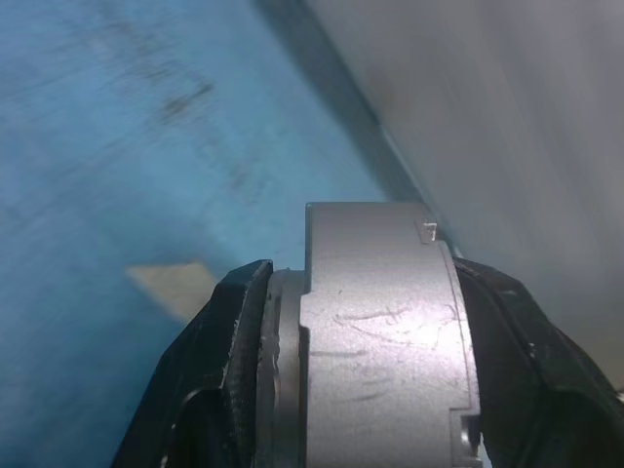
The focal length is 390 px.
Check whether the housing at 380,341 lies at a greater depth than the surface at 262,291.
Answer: no
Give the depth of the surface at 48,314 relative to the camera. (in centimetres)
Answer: 9.9 cm
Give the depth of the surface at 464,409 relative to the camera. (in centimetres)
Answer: 6.3 cm
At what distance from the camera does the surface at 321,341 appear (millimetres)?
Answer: 65 mm
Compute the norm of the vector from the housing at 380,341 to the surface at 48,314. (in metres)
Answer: 0.087 m
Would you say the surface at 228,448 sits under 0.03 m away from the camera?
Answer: no
